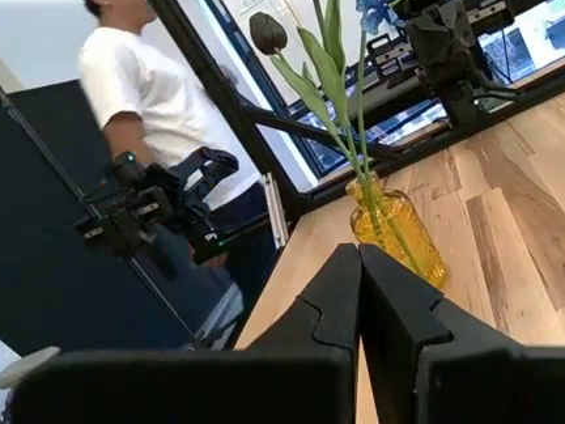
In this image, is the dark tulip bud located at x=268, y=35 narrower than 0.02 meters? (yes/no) No.
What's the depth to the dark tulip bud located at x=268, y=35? 0.435 meters.
